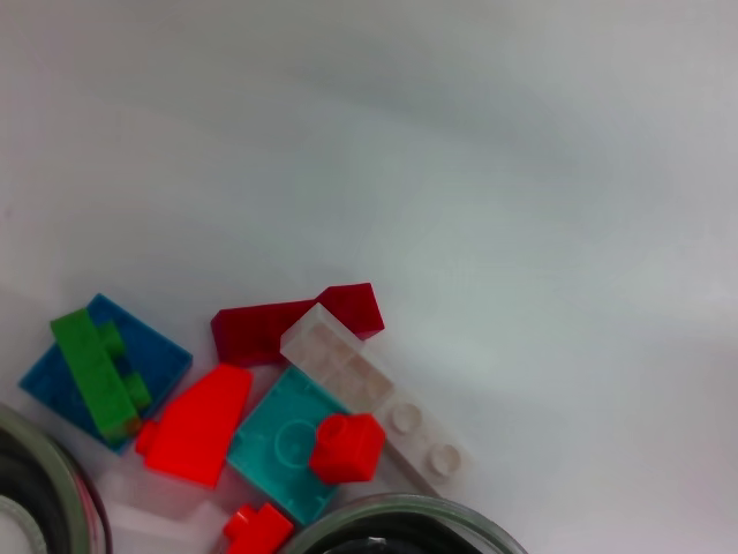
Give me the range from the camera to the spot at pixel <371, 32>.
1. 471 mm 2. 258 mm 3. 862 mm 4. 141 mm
2
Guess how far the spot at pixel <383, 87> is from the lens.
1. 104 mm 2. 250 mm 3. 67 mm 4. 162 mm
2
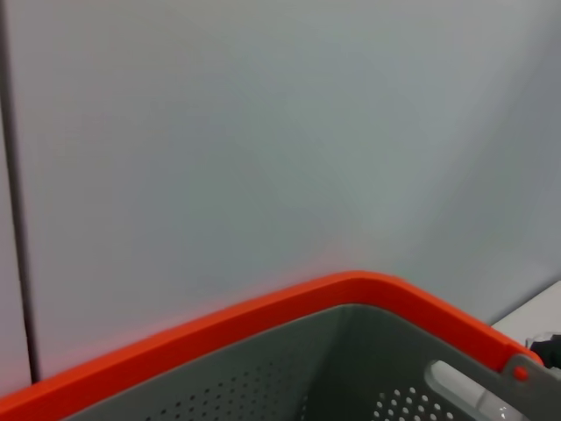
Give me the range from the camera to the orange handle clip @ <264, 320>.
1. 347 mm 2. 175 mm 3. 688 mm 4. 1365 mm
1
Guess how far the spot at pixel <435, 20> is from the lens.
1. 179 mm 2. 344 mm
2
